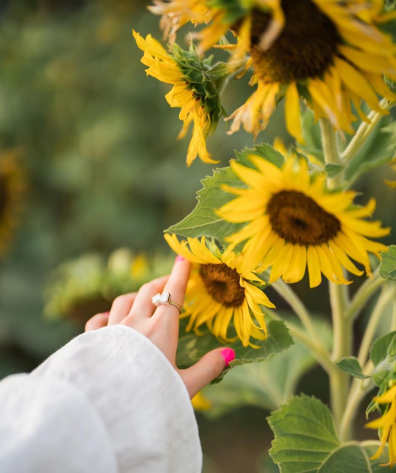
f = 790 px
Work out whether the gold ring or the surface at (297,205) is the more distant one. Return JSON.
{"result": "gold ring"}
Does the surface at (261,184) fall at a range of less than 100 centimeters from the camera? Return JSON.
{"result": true}
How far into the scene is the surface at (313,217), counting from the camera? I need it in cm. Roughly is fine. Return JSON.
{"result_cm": 46}
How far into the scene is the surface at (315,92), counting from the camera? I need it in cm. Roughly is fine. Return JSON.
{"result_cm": 43}
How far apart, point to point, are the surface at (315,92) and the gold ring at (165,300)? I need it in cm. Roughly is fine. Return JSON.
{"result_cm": 18}
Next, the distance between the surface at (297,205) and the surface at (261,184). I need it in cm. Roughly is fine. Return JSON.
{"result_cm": 3}
